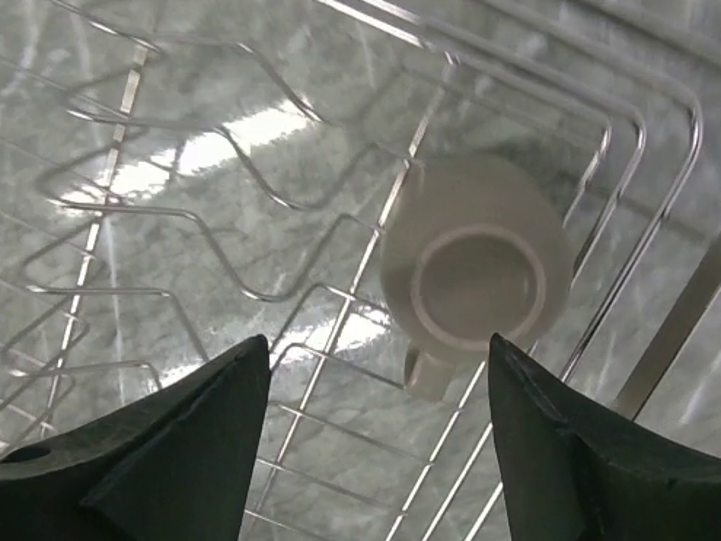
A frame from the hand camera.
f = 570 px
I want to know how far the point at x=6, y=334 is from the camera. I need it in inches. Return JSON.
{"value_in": 11.8}
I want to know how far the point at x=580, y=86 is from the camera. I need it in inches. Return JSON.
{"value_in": 8.8}
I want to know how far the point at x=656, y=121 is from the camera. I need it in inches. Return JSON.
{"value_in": 8.8}
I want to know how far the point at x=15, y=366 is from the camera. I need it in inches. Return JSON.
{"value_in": 11.9}
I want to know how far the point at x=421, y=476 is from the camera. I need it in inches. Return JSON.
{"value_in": 11.2}
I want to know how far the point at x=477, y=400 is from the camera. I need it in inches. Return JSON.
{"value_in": 10.6}
